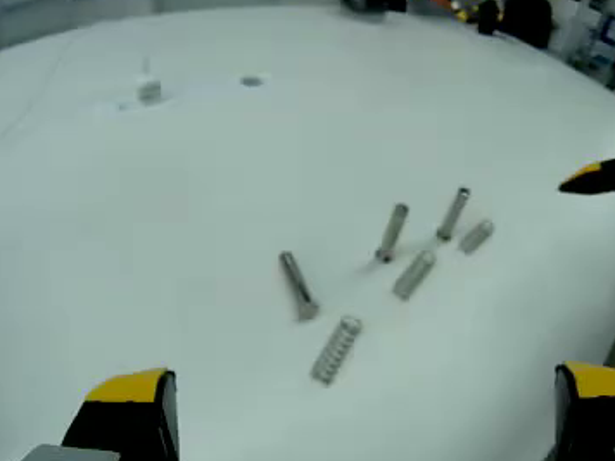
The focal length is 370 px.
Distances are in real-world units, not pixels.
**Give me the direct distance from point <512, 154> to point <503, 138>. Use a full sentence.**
The actual distance between point <512, 154> and point <503, 138> is close to 5.1 cm.

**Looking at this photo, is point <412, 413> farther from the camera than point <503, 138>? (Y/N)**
N

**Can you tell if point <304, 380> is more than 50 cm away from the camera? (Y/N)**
N

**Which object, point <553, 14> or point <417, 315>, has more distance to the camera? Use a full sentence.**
In this photo, of point <553, 14> and point <417, 315>, the more distant one is point <553, 14>.

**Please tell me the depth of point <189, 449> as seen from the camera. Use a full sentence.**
Seen from the camera, point <189, 449> lies at a depth of 18.9 cm.

